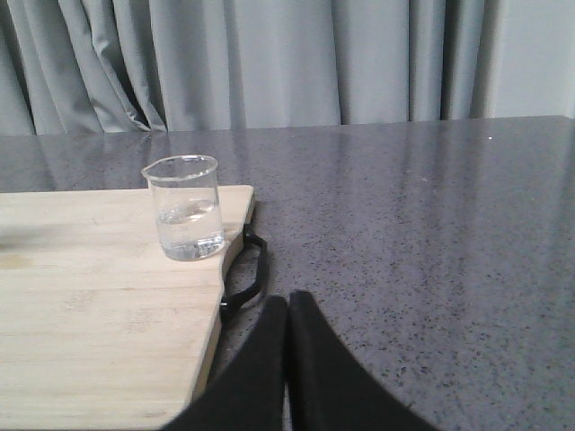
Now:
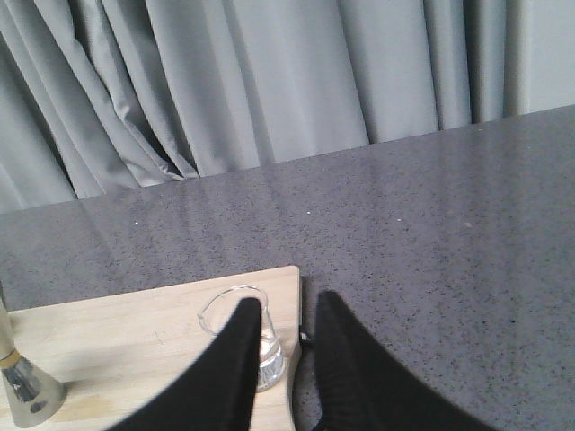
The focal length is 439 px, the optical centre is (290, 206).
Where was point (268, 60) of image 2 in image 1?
[255, 25]
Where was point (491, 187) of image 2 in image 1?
[450, 158]
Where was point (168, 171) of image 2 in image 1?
[136, 119]
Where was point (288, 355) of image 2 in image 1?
[230, 239]
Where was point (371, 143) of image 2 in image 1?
[342, 124]
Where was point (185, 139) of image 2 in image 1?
[159, 89]
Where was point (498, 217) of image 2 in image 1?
[453, 177]
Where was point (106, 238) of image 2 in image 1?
[58, 162]
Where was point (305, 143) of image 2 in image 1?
[279, 115]
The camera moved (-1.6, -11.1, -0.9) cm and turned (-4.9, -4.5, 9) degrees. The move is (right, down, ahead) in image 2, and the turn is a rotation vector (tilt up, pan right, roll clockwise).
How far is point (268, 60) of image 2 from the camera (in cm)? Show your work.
Match in image 1: (255, 25)
Lens distortion: small
With the camera's turn undone = (255, 25) rotated by (4.9, 4.5, -9) degrees = (257, -14)
Disparity in y = -14 - 60 = -74 px
Pixels from centre = -14 - 206 = -220 px
Depth = (focal length × move down - pixels from centre × move ahead) / disparity = (439 × (-11.1) - (-220) × (-0.9)) / (-74) = (-4872.9 - 198) / (-74) = -5070.9 / (-74) = 68.5 cm
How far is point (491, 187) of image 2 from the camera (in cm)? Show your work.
Match in image 1: (450, 158)
Lens distortion: small
With the camera's turn undone = (450, 158) rotated by (4.9, 4.5, -9) degrees = (480, 89)
Disparity in y = 89 - 187 = -98 px
Pixels from centre = 89 - 206 = -117 px
Depth = (focal length × move down - pixels from centre × move ahead) / disparity = (439 × (-11.1) - (-117) × (-0.9)) / (-98) = (-4872.9 - 105.3) / (-98) = -4978.2 / (-98) = 50.8 cm
